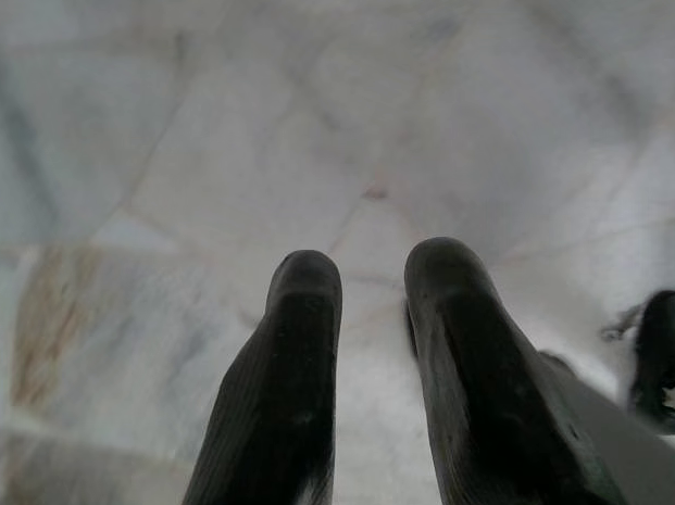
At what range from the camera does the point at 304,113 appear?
2.136ft

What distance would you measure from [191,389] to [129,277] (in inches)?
7.85

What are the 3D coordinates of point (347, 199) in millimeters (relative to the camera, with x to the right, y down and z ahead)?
(15, -77, 643)

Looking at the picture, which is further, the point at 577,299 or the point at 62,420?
the point at 62,420

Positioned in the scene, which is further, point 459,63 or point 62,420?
point 62,420

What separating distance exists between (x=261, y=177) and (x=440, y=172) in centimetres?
26.3

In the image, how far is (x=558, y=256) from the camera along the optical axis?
606 millimetres

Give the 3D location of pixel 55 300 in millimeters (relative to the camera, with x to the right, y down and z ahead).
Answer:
(-452, 77, 711)

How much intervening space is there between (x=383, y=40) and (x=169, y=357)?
576mm

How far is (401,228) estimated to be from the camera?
2.075ft

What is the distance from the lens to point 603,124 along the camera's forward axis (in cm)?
59.8

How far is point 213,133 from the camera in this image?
2.207 feet

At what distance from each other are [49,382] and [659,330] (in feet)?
2.999

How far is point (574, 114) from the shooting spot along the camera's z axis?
603 millimetres

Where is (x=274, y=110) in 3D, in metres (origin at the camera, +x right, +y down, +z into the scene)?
(-0.093, -0.212, 0.658)

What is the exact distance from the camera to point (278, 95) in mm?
657

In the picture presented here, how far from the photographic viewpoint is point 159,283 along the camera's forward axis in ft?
2.248

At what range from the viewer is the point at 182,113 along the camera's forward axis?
683 millimetres

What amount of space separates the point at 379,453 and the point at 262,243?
354 mm

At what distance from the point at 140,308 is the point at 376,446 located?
41.7cm

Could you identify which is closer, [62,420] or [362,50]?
[362,50]
